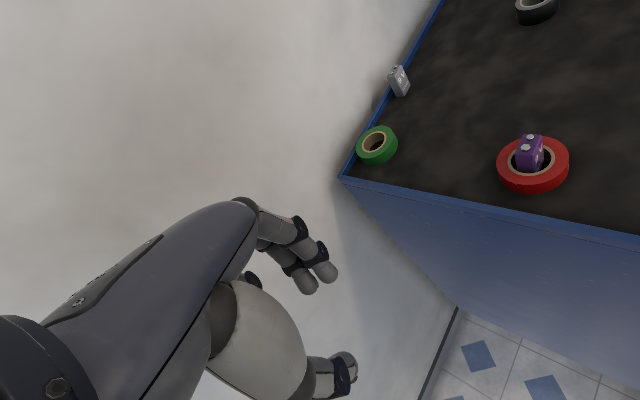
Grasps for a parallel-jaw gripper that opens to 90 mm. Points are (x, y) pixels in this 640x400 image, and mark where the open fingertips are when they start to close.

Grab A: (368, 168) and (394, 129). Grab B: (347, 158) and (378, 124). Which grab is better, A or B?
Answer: A

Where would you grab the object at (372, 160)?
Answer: [[362, 167], [394, 129]]

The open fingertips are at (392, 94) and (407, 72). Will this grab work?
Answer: Yes

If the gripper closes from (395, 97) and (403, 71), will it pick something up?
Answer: Yes

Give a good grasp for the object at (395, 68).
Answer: [[391, 100], [411, 66]]

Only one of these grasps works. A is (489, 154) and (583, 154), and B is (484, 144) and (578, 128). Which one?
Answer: A

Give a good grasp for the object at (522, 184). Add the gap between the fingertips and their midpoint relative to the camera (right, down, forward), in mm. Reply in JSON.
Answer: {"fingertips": [[485, 168], [583, 154]], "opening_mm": 84, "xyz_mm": [220, -40, 312]}

